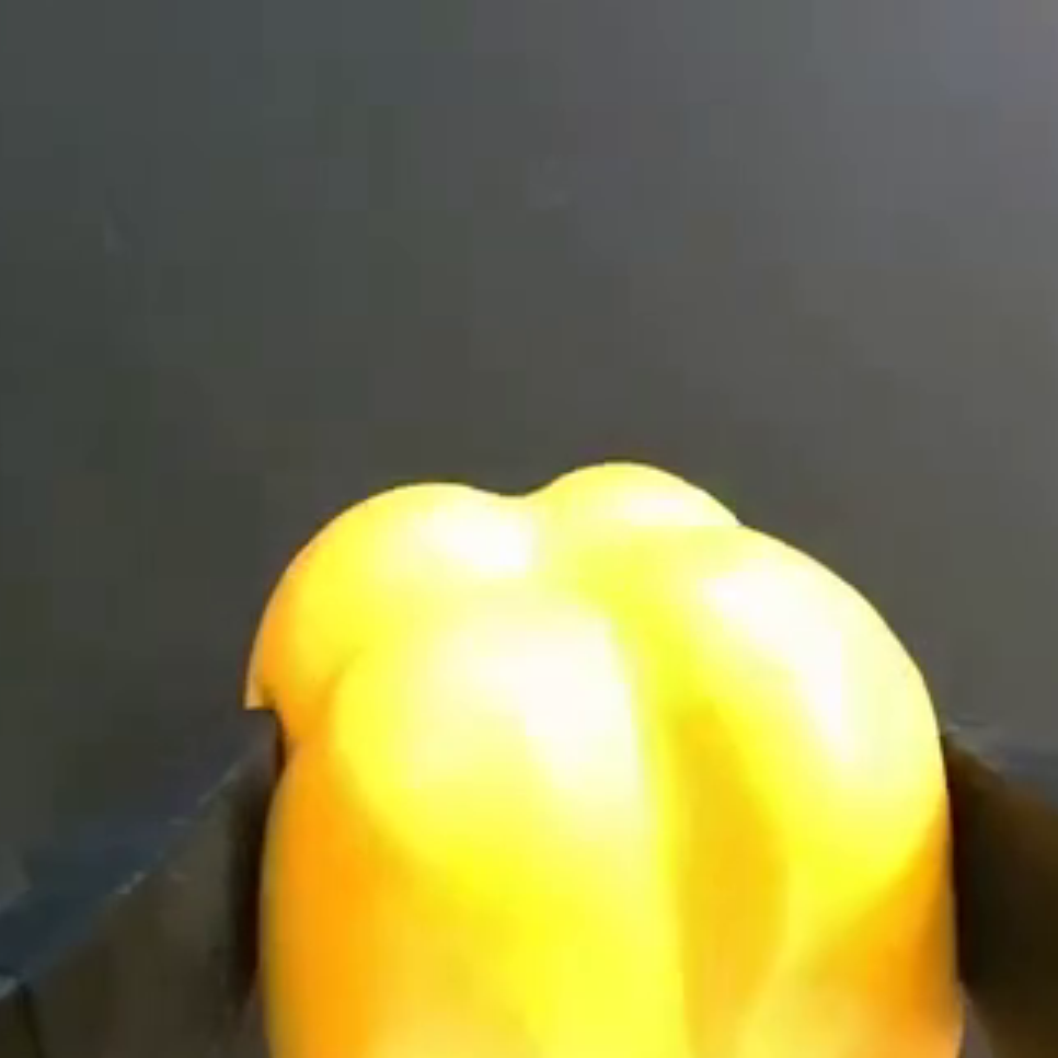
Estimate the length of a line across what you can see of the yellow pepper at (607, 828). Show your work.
True span ≈ 5.6 cm
Endpoints: (270, 843), (943, 814)
Apparent span = √((943 - 270)² + (843 - 814)²) = 674 px
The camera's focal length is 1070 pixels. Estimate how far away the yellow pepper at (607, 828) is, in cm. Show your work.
Depth = focal length · true span / apparent span = 1070 · 5.6 / 674 = 8.9 cm
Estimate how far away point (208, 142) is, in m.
0.143
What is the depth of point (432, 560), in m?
0.103
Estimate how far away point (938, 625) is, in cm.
14.6
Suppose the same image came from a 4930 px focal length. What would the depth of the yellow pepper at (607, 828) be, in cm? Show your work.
Depth = focal length · true span / apparent span = 4930 · 5.6 / 674 = 41.0 cm
